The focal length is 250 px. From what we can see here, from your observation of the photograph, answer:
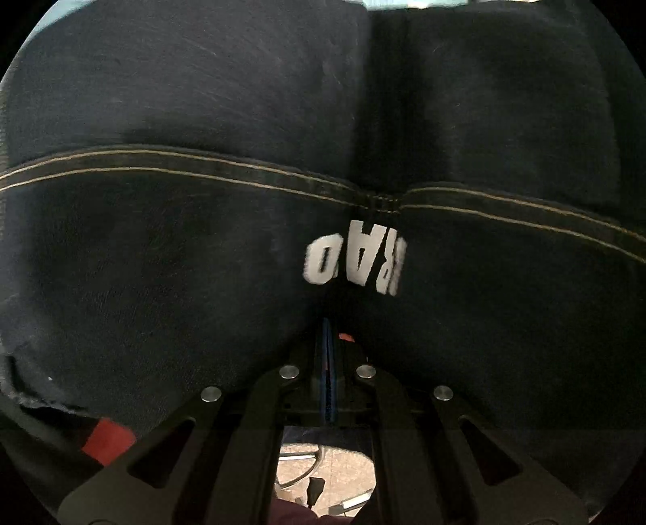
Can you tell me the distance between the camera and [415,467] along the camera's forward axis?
1.53 inches
